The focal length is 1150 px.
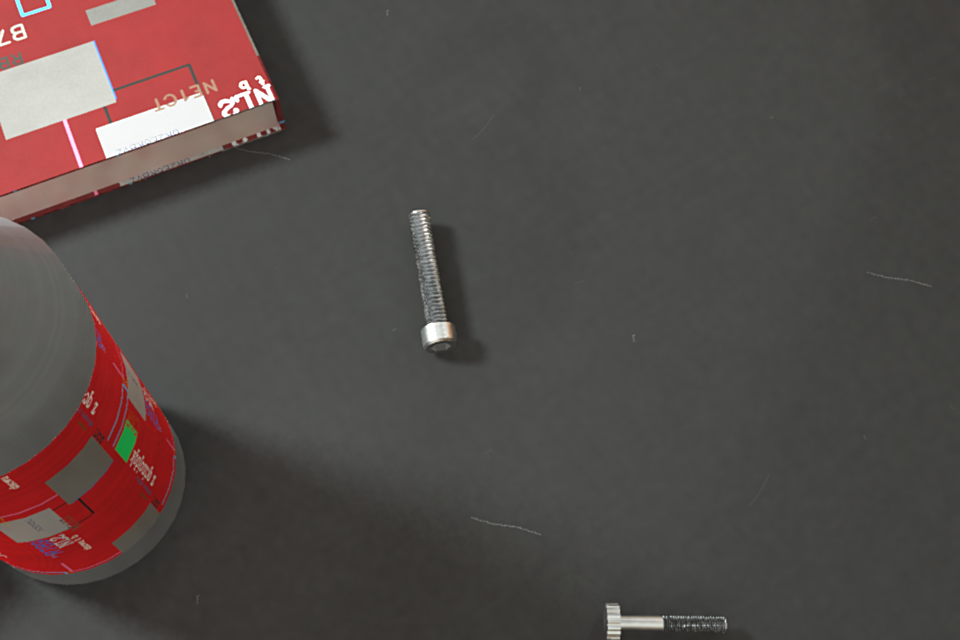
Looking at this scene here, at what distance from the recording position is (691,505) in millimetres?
390

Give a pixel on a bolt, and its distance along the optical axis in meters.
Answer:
[431,288], 0.413 meters

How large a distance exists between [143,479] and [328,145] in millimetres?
161

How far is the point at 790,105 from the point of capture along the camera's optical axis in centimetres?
46.1

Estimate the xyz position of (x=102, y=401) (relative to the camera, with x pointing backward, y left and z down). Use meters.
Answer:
(-0.302, 0.099, 0.021)

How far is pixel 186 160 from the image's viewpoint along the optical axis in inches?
17.48

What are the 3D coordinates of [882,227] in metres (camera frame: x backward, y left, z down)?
(-0.437, -0.153, -0.035)

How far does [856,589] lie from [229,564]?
0.679 ft

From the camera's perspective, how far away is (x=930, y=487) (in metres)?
0.394

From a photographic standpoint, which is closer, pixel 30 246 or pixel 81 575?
pixel 30 246

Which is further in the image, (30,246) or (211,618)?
(211,618)

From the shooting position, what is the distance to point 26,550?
334 mm

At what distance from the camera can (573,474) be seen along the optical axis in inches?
15.50

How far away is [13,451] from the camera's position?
27.5 centimetres

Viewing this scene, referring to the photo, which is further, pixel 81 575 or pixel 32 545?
pixel 81 575

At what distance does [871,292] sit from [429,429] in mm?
172

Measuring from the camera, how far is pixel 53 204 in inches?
17.09

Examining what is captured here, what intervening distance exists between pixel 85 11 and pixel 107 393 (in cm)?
20.9
